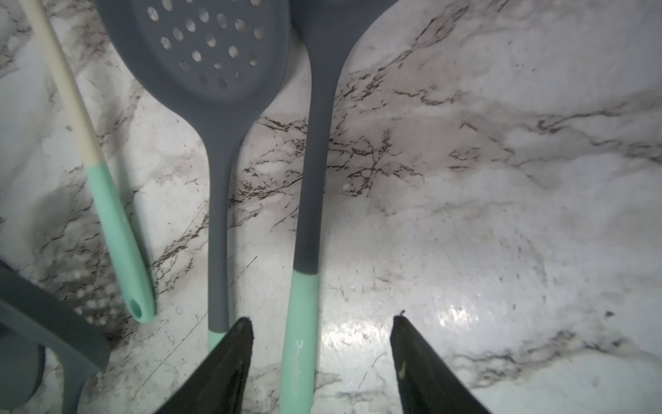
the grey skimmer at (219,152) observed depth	14 cm
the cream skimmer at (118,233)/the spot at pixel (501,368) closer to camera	the spot at pixel (501,368)
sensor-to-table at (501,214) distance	12 cm
